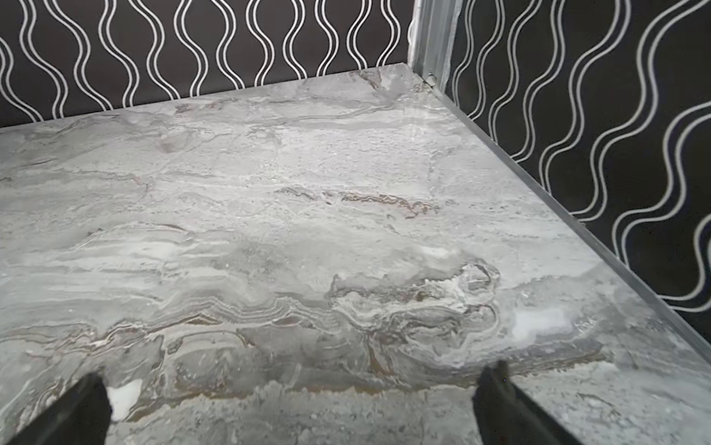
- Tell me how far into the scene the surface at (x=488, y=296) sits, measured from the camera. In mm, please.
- Roughly 247 millimeters.
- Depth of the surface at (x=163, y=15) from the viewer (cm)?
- The depth is 36.7 centimeters.
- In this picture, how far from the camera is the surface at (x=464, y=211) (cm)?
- That's 29.8 centimeters.
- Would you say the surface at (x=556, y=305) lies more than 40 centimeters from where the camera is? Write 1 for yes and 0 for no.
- 0
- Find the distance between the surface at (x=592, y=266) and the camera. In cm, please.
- Maybe 27.0 centimeters.
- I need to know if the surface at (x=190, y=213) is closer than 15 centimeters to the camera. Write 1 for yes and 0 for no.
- 0
